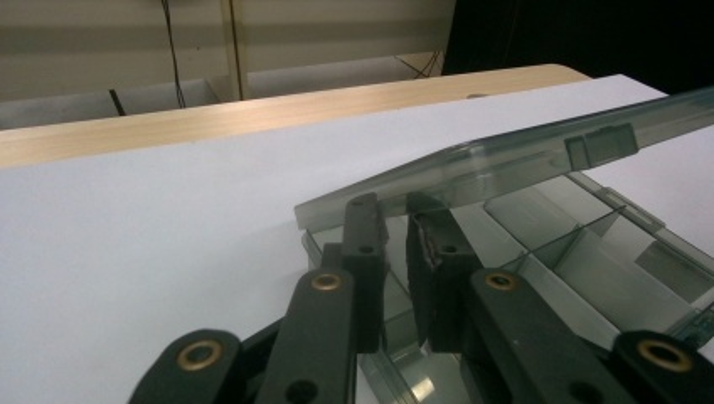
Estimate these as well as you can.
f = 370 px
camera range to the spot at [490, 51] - 54.7 in
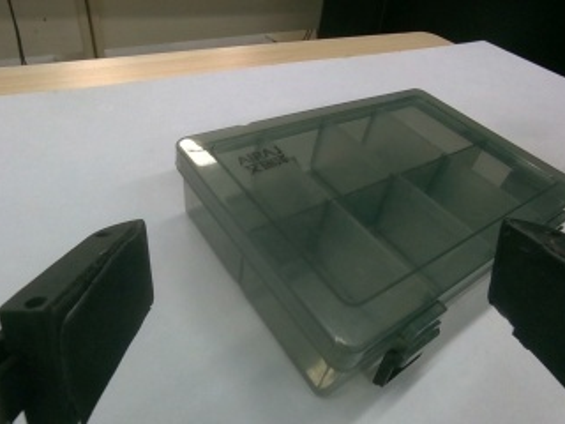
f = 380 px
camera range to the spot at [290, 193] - 7.1 in
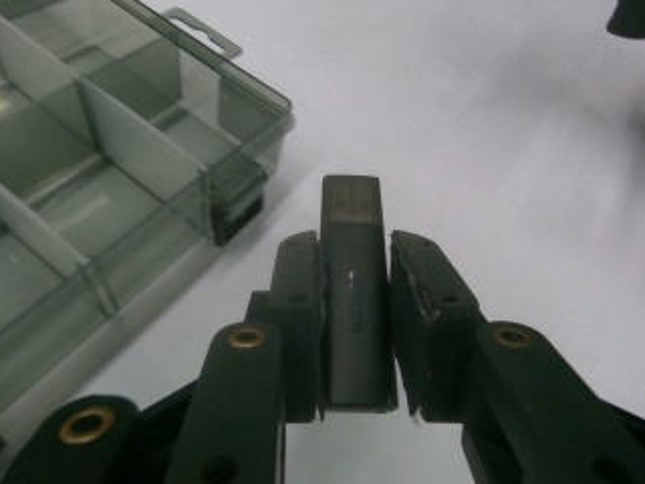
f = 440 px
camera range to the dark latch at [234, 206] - 6.3 in
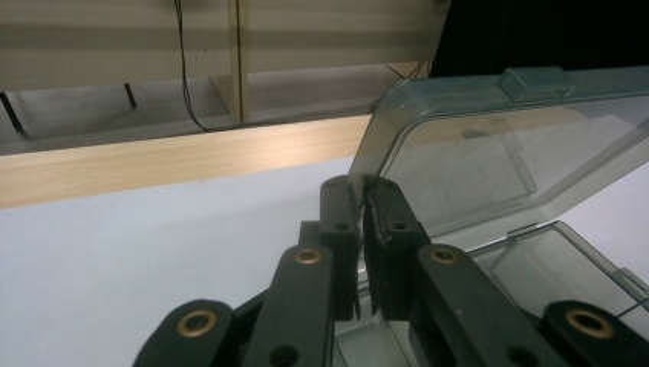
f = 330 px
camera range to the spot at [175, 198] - 10.4 in
